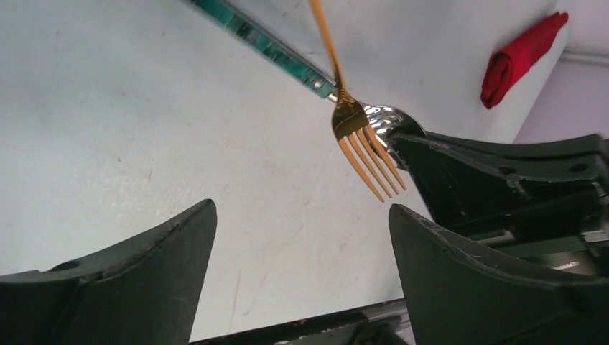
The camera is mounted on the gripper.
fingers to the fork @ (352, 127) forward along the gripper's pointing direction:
6.8 centimetres.
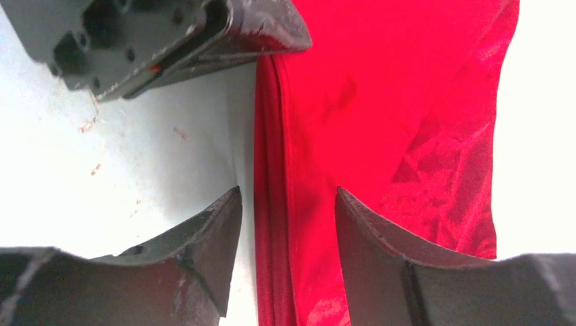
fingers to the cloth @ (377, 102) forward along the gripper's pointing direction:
6.9 centimetres.
